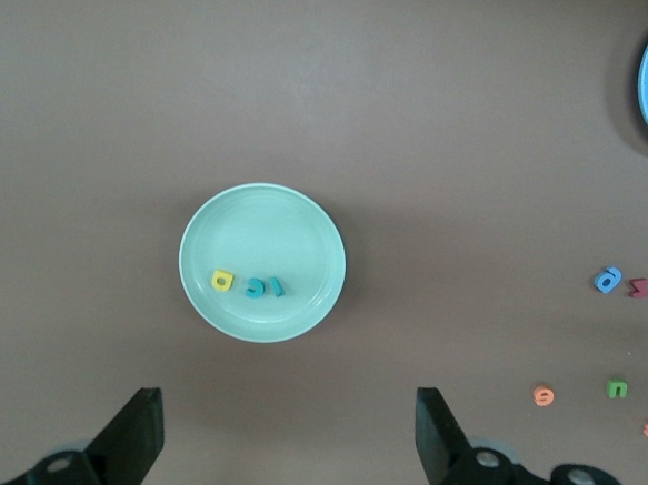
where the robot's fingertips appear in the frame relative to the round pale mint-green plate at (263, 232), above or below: below
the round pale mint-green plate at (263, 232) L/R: left
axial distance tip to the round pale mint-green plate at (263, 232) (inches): 14.4
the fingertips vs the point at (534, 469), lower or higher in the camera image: higher
